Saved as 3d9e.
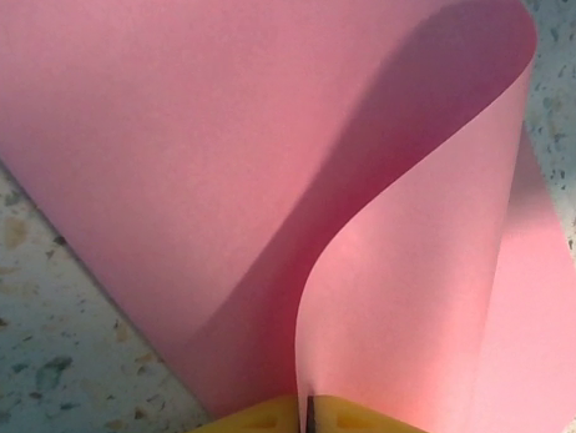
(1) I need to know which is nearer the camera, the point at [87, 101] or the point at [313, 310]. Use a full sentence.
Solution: Out of the point at [87, 101] and the point at [313, 310], closest to the camera is the point at [87, 101].
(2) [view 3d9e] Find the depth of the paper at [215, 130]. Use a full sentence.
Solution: By my estimate, the paper at [215, 130] is 8.1 cm from the camera.
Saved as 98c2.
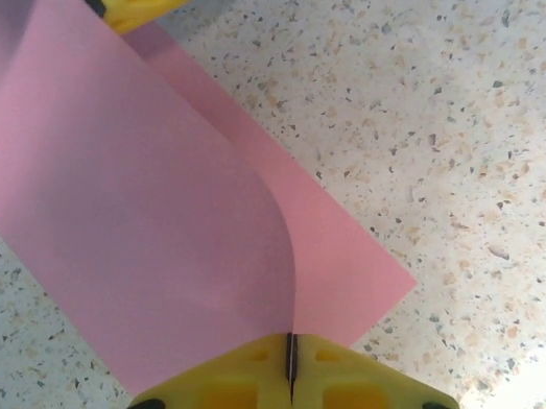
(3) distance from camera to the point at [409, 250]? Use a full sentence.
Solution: Along the camera's viewing axis, the point at [409, 250] is 12.7 cm out.
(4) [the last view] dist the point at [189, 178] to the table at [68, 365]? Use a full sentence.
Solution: The point at [189, 178] and the table at [68, 365] are 8.3 cm apart.
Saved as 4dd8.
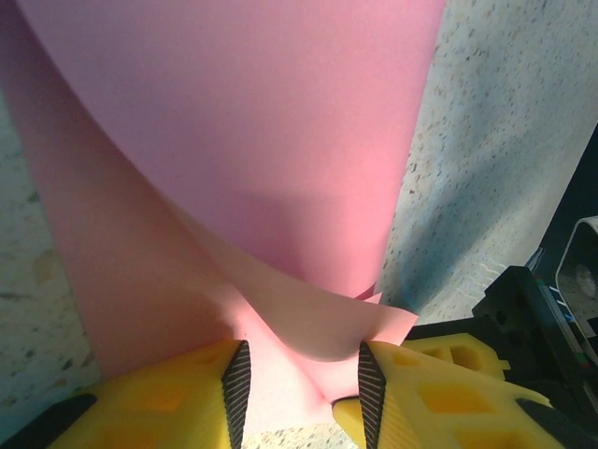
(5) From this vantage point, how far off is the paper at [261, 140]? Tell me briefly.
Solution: The paper at [261, 140] is at a depth of 7.2 cm.
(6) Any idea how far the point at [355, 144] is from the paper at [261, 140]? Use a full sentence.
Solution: Measured point to point, the point at [355, 144] and the paper at [261, 140] are 3.2 cm apart.
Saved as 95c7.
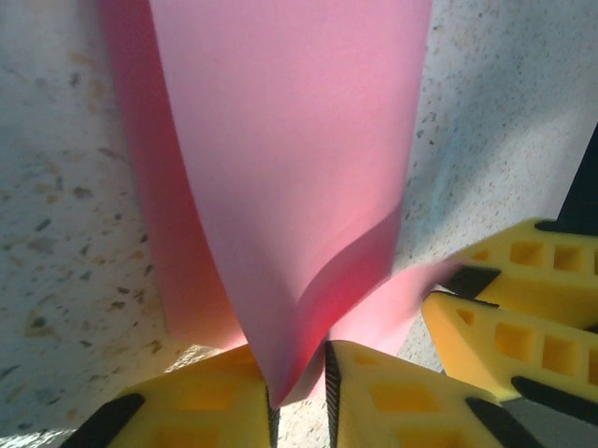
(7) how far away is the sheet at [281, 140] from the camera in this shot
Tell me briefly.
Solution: The sheet at [281, 140] sits 8.5 cm from the camera.
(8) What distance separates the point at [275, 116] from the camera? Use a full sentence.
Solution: By my estimate, the point at [275, 116] is 8.1 cm from the camera.
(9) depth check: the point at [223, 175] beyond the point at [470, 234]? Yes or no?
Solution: No
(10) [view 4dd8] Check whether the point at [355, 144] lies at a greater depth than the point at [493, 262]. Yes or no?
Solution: No
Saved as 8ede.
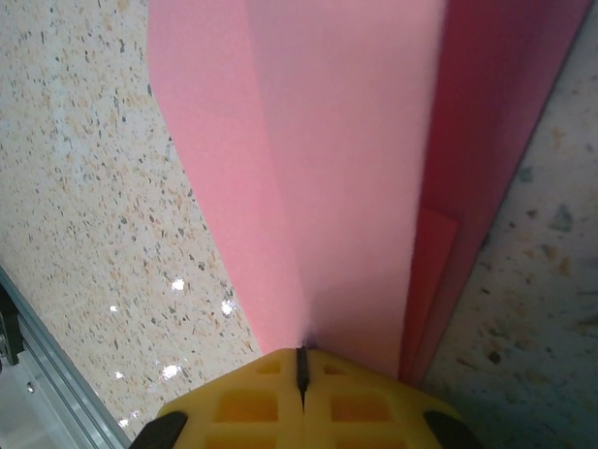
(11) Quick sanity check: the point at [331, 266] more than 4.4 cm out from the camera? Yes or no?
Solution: Yes
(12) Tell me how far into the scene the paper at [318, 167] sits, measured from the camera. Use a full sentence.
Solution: By my estimate, the paper at [318, 167] is 7.5 cm from the camera.
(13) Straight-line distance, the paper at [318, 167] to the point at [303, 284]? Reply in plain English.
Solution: Straight-line distance, the paper at [318, 167] to the point at [303, 284]: 2.7 cm.
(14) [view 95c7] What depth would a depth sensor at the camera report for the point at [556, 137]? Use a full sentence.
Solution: The camera is separated from the point at [556, 137] by 31.3 cm.
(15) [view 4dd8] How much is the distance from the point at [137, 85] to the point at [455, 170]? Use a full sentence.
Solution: The vector from the point at [137, 85] to the point at [455, 170] has a length of 14.0 cm.
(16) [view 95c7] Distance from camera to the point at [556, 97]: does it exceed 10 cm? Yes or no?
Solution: Yes
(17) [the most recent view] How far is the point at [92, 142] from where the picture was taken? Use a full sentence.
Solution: In camera coordinates, the point at [92, 142] has a depth of 14.0 cm.
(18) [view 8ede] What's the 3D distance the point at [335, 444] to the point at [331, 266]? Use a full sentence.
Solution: distance from the point at [335, 444] to the point at [331, 266] is roughly 3.4 cm
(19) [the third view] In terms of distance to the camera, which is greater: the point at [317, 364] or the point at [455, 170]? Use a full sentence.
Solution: Of the point at [317, 364] and the point at [455, 170], the one farther from the camera is the point at [455, 170].
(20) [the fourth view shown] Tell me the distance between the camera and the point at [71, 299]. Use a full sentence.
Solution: The camera sees the point at [71, 299] at a depth of 6.3 cm.
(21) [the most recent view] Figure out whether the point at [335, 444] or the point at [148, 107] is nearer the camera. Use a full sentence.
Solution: Out of the point at [148, 107] and the point at [335, 444], closest to the camera is the point at [335, 444].
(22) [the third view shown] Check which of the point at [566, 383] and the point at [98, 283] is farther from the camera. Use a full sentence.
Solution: Out of the point at [566, 383] and the point at [98, 283], the one further from the camera is the point at [566, 383].
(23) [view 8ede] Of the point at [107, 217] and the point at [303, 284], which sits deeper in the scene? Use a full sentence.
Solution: Of the point at [107, 217] and the point at [303, 284], the more distant from the viewpoint is the point at [107, 217].
